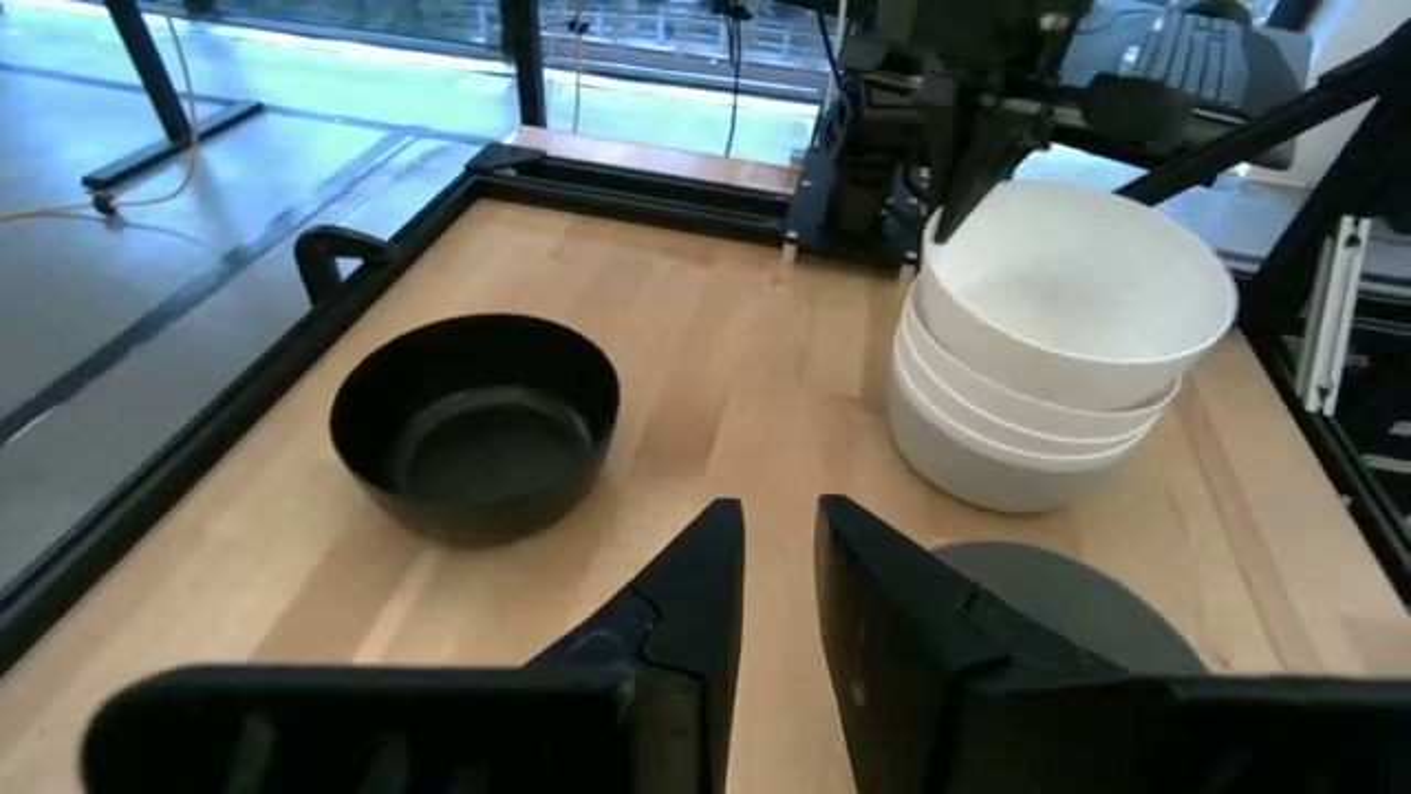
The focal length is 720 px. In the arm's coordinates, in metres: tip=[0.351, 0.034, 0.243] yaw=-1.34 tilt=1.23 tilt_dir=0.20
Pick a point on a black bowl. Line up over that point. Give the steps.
Black bowl: pixel (472, 420)
Where the gripper would land: below the picture
Error right in the picture ≈ -0.146 m
Error up in the picture ≈ 0.278 m
Picture right, in the arm's axes = (cos(yaw), sin(yaw)) = (cos(-1.34), sin(-1.34)) = (0.229, -0.973)
Picture up, in the arm's axes = (-sin(yaw), cos(yaw)) = (0.973, 0.229)
Move = error right · picture right + error up · picture up = -0.146 · (0.229, -0.973) + 0.278 · (0.973, 0.229) = (0.237, 0.206) m
Target = tip + move = (0.351, 0.034) + (0.237, 0.206) = (0.588, 0.240) m
Distance to move = √(0.237² + 0.206²) = 0.314 m
Lined up before the move (within 0.02 m)? 0.314 ≥ 0.02, so no
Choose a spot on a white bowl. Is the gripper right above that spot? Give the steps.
White bowl: pixel (1081, 298)
Where the gripper would land: below the picture
Error right in the picture ≈ 0.221 m
Error up in the picture ≈ 0.293 m
Picture right, in the arm's axes = (cos(yaw), sin(yaw)) = (cos(-1.34), sin(-1.34)) = (0.229, -0.973)
Picture up, in the arm's axes = (-sin(yaw), cos(yaw)) = (0.973, 0.229)
Move = error right · picture right + error up · picture up = 0.221 · (0.229, -0.973) + 0.293 · (0.973, 0.229) = (0.336, -0.148) m
Target = tip + move = (0.351, 0.034) + (0.336, -0.148) = (0.687, -0.114) m
Distance to move = √(0.336² + (-0.148)²) = 0.367 m
Lined up (within 0.02 m)? 0.367 ≥ 0.02, so no
